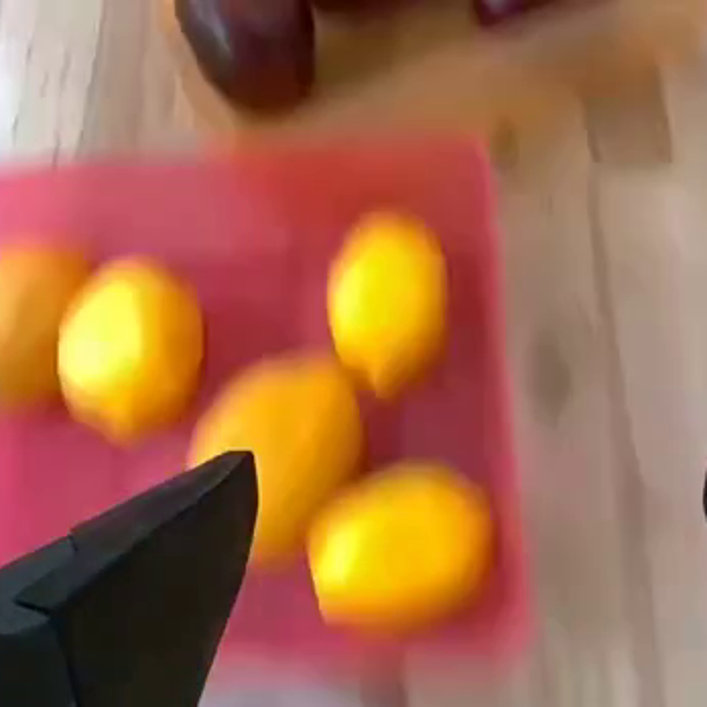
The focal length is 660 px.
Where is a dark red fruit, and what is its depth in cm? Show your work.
Location: (250, 37)
Edge pixels: (196, 55), (313, 55)
Apparent span = 313 − 196 = 117 px
Actual span ≈ 5.0 cm
Depth = focal length × actual span / apparent span = 660 × 5.0 / 117 = 28.2 cm
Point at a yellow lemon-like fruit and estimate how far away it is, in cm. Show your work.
Location: (133, 324)
Edge pixels: (89, 423), (175, 278)
Apparent span = √((175 − 89)² + (423 − 278)²) = 169 px
Actual span ≈ 6.8 cm
Depth = focal length × actual span / apparent span = 660 × 6.8 / 169 = 26.6 cm
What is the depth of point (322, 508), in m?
0.245
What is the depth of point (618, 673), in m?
0.256
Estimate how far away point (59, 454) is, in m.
0.291
